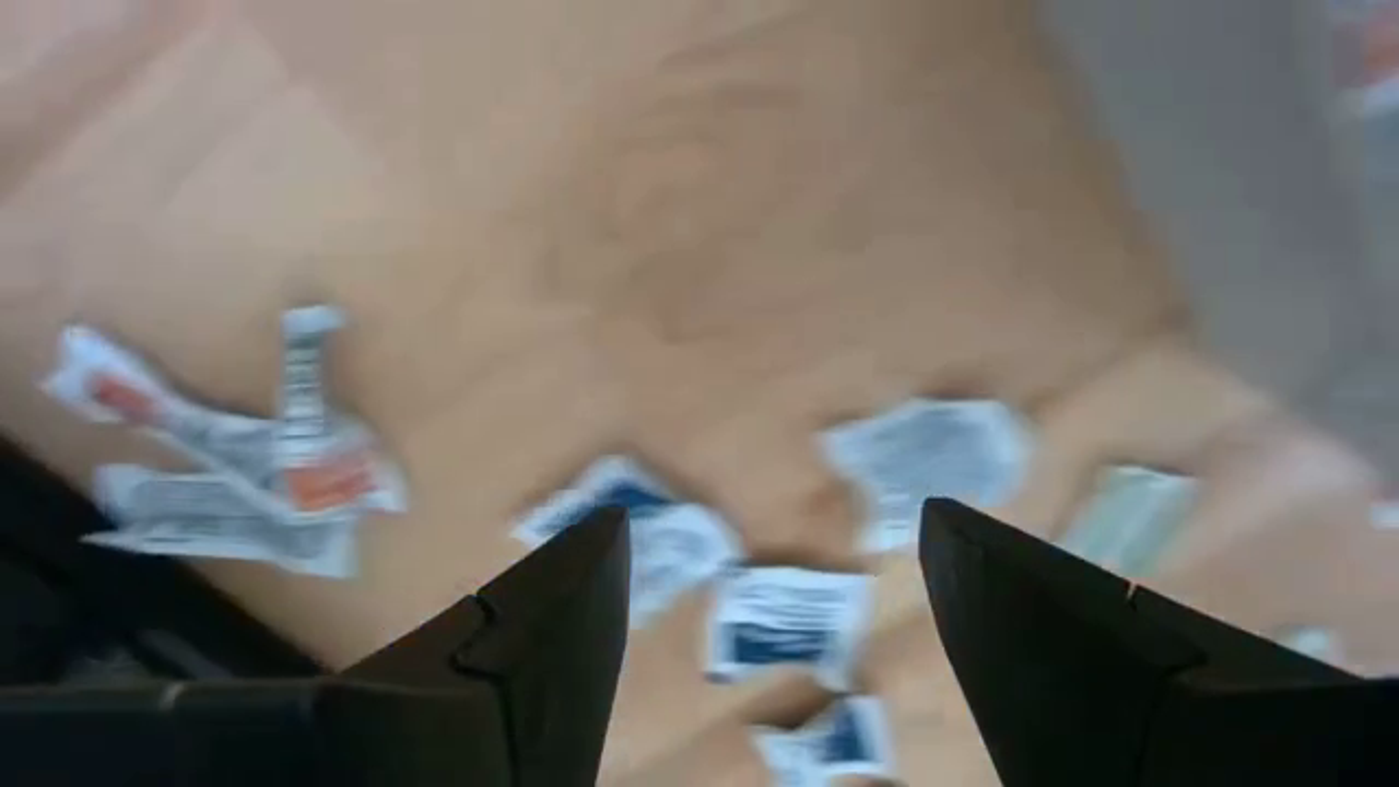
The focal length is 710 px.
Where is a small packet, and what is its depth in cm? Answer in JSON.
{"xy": [103, 381], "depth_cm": 16.6}
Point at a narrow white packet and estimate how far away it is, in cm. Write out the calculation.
Pixel: (182, 514)
Endpoints: (219, 556), (228, 484)
Size in pixels = sqrt((228 - 219)**2 + (556 - 484)**2) = 73 px
Real size ~ 1.8 cm
Distance = focal length * real size / size in pixels = 710 * 1.8 / 73 = 17.5 cm
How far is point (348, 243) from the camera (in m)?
0.160
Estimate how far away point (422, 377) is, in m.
0.176
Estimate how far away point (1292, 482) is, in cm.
21.7
